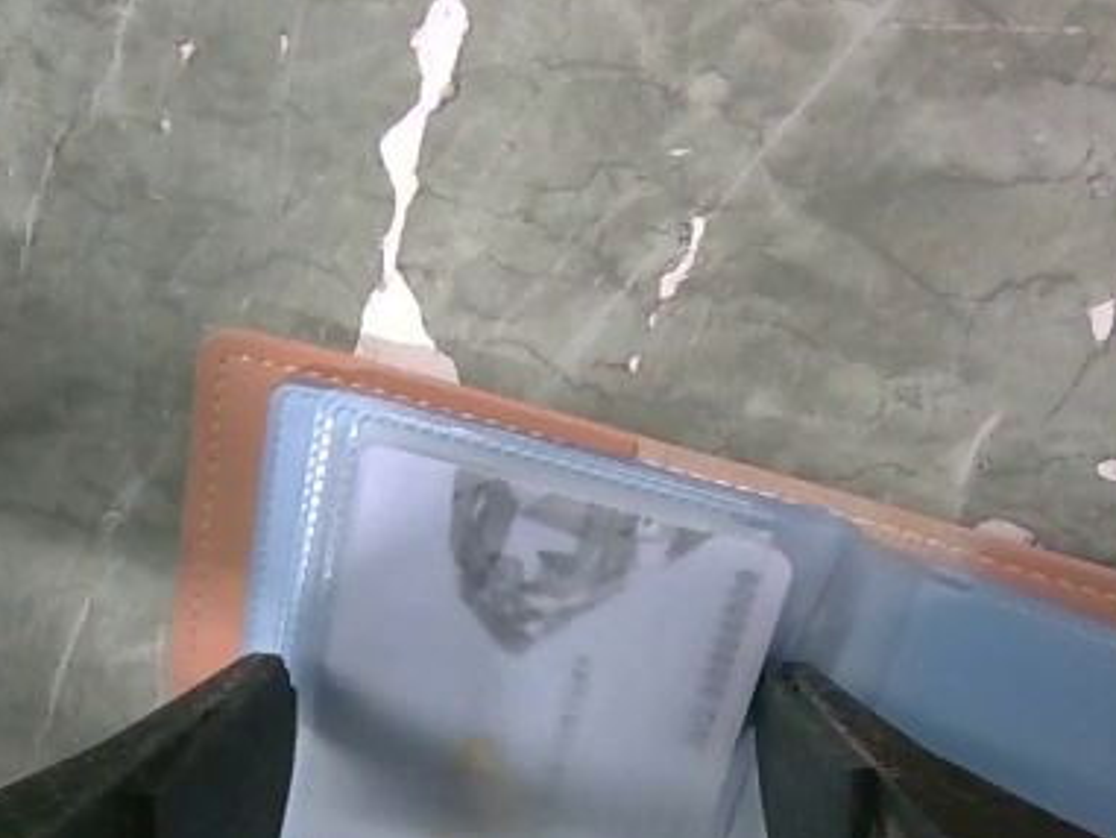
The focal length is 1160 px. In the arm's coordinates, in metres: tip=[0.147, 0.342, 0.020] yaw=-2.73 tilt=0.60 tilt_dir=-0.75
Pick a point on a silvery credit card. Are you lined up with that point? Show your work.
Silvery credit card: pixel (531, 669)
Where the gripper would land if lowered straight down: (545, 672)
Offset right in the picture ≈ 0.000 m
Offset up in the picture ≈ 0.002 m
Picture right, in the arm's axes = (cos(yaw), sin(yaw)) = (cos(-2.73), sin(-2.73)) = (-0.916, -0.400)
Picture up, in the arm's axes = (-sin(yaw), cos(yaw)) = (0.400, -0.916)
Move = offset right · picture right + offset up · picture up = 0.000 · (-0.916, -0.400) + 0.002 · (0.400, -0.916) = (0.001, -0.002) m
Target = tip + move = (0.147, 0.342) + (0.001, -0.002) = (0.148, 0.340) m
Distance to move = √(0.001² + (-0.002)²) = 0.002 m
Lined up (within 0.02 m)? 0.002 < 0.02, so yes
